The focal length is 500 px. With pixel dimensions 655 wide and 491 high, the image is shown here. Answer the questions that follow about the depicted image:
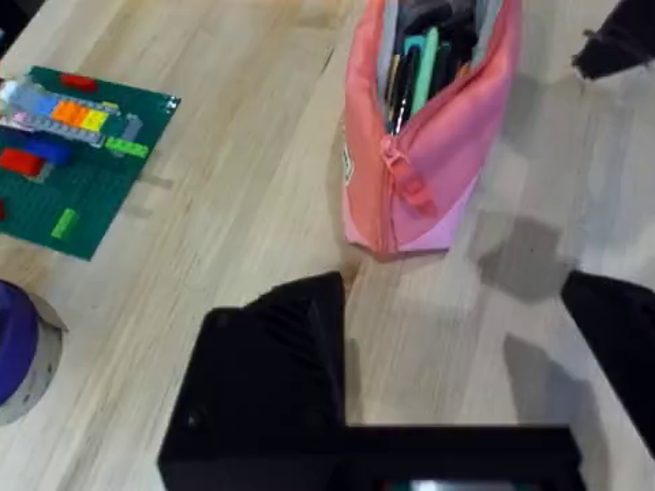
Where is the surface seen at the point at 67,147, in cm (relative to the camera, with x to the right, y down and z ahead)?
(-21.6, -8.1, 42.1)

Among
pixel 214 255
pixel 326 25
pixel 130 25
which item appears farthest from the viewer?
pixel 130 25

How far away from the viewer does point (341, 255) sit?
14.24 inches

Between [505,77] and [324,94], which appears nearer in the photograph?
[505,77]

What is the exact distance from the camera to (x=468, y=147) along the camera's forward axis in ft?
1.051

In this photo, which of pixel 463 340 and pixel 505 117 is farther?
pixel 505 117

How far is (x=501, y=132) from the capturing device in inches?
15.20

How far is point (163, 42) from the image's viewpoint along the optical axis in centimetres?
47.6

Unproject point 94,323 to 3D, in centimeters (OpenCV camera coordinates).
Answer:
(-16.9, 5.7, 36.6)

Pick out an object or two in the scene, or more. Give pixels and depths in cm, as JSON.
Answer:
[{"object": "green brick baseplate", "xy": [59, 162], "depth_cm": 41.8}, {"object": "pink bag", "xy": [420, 137], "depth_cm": 29.0}, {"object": "table", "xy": [250, 205], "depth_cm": 38.9}, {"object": "purple tape roll", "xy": [18, 351], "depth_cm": 32.2}]

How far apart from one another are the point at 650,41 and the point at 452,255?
168mm

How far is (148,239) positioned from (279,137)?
13.3 cm

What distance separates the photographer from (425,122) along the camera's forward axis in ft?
0.963

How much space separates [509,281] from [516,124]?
132 mm

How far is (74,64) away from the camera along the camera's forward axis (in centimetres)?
48.0

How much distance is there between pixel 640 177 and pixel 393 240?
192 mm

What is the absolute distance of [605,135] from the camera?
373 mm

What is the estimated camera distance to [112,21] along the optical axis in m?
0.498
